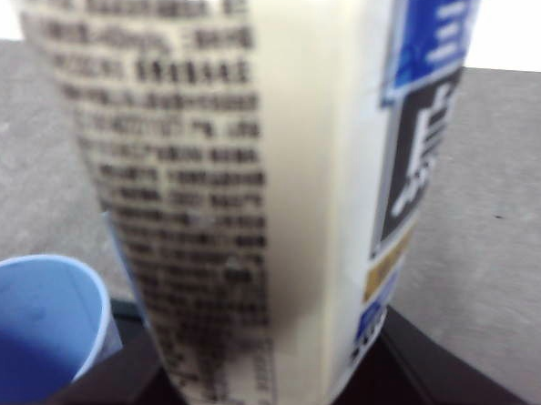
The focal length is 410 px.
Can you tell how far the label seen at (x=255, y=207) is from the camera in cm? Format: JSON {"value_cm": 5.9}
Please determine whether pixel (x=469, y=81) is closer to the camera than pixel (x=20, y=173). Format: JSON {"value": false}
camera to pixel (x=84, y=246) distance pls
(Unit: cm) Format: JSON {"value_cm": 34.6}
From this vantage point, how far off is pixel (x=447, y=152) in cm? Format: JSON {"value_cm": 42.5}
Which is closest to the camera between pixel (x=417, y=293) and pixel (x=365, y=257)? Format: JSON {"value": "pixel (x=365, y=257)"}
Estimate the real-world distance between pixel (x=447, y=152) and the label seen at (x=255, y=207). (Unit: cm) Format: JSON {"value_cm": 41.5}
